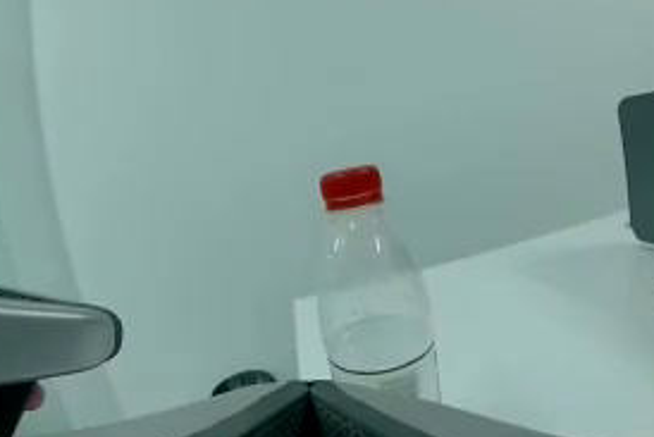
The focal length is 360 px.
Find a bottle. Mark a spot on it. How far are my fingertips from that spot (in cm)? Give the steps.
Where the fingertips would meet: pixel (300, 372), depth ~ 10.7 cm
Bottle: pixel (373, 290), depth ~ 17.5 cm
Forward = object depth - fingertip depth = 17.5 - 10.7 = 6.8 cm
Right of the fingertips ~ 3.2 cm
Down from the fingertips ~ -0.9 cm
Straight-line distance = sqrt(forward**2 + right**2 + down**2) = sqrt(6.8**2 + 3.2**2 + (-0.9)**2) = 7.6 cm
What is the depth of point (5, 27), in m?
1.06
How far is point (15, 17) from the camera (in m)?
1.09
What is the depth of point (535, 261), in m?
0.59
